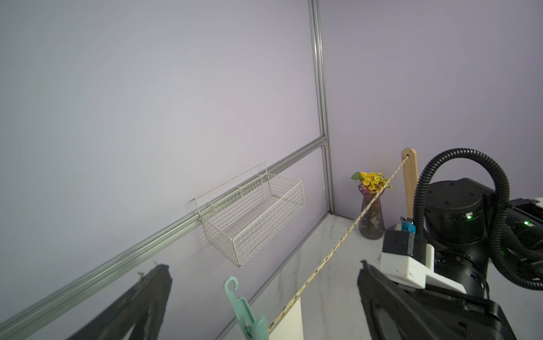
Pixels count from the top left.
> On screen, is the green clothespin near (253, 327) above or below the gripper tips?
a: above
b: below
b
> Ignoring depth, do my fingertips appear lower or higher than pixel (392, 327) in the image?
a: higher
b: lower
a
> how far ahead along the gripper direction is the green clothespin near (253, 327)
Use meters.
0.024 m.
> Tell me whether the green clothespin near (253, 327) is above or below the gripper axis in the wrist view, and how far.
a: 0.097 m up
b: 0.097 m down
b
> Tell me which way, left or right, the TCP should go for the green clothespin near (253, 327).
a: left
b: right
a
